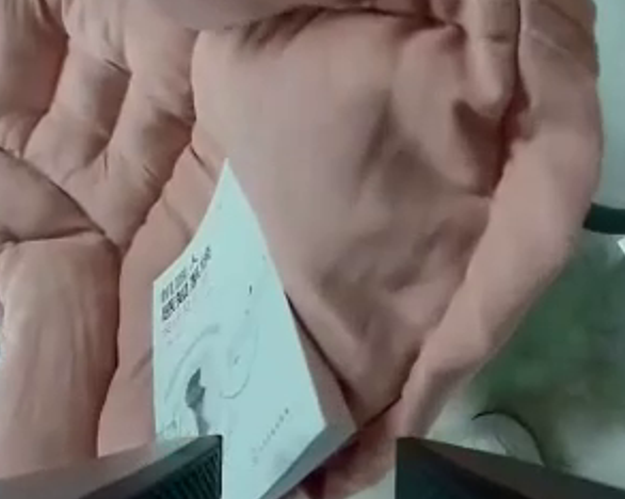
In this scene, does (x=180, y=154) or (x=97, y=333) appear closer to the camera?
(x=97, y=333)

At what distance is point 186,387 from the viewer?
0.208 metres

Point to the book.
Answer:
(229, 352)

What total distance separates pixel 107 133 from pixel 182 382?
398mm

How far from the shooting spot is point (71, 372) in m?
0.282

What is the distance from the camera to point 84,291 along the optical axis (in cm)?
36.1

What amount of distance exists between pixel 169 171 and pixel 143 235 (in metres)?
0.088

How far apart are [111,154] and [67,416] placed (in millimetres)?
347

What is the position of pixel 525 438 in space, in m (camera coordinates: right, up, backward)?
(0.283, -0.242, -0.337)

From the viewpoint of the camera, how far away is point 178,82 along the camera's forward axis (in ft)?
1.109

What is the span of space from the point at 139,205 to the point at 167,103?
14.0 centimetres

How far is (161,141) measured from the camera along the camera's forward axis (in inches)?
14.95

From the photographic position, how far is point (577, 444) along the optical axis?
0.307 metres

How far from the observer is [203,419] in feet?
0.588

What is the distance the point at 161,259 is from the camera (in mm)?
339

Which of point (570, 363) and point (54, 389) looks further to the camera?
point (570, 363)

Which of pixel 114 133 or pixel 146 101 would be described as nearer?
pixel 146 101

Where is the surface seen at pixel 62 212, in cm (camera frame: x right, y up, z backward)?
(-38.8, 6.6, -43.3)
